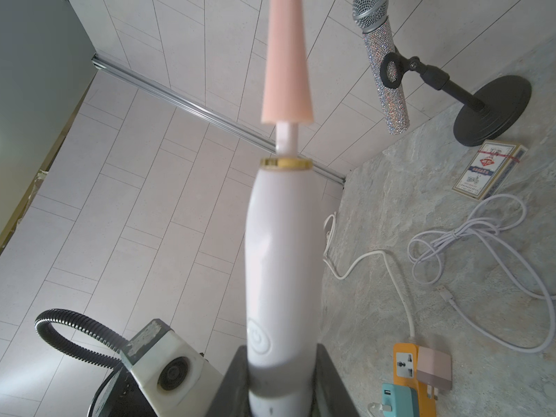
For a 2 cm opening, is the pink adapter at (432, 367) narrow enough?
No.
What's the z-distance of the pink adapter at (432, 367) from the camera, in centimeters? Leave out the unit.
33.8
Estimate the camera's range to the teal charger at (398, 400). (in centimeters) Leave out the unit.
33.1
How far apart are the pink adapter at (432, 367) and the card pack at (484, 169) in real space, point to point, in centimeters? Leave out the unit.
30.0
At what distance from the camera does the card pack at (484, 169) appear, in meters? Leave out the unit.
0.379
